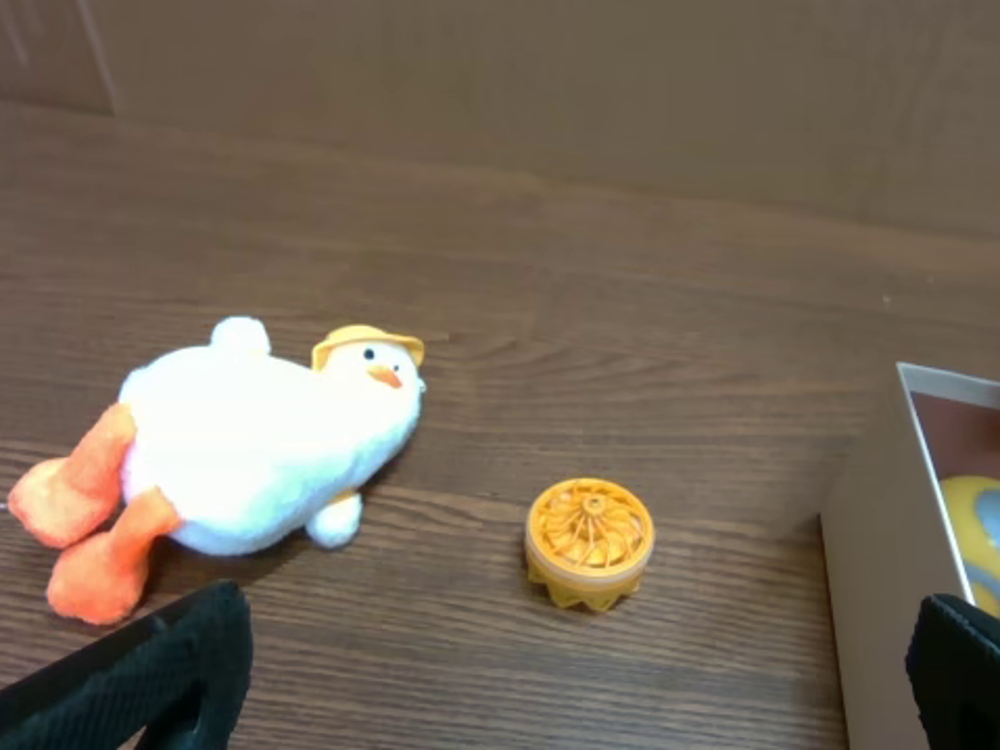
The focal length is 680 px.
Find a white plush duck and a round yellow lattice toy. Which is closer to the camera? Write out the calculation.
White plush duck: at (241, 443), depth: about 23.5 cm
Round yellow lattice toy: at (589, 521), depth: about 27.4 cm
Depths: 23.5 < 27.4
Closer: white plush duck
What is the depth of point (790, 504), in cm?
32.8
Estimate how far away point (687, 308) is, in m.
0.455
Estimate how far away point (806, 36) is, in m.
0.516
